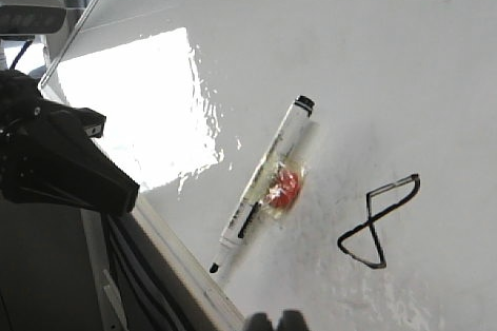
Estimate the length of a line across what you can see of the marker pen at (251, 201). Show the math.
Actual size ≈ 13.7 cm
Edge pixels: (213, 272), (308, 98)
Size in the image = √((308 - 213)² + (272 - 98)²) = 198 px
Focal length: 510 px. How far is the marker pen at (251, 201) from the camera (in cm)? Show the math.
Distance = focal length · actual size / size in the image = 510 · 13.7 / 198 = 35.3 cm
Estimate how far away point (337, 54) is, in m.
0.389
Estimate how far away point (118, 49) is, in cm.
70.3
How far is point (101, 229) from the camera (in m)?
1.003
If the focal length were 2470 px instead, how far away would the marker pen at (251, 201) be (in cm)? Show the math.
Distance = focal length · actual size / size in the image = 2470 · 13.7 / 198 = 170.9 cm
